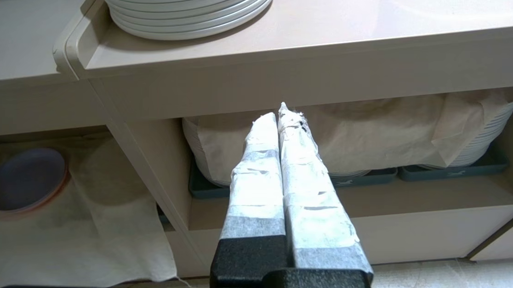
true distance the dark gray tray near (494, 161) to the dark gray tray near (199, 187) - 792 millimetres
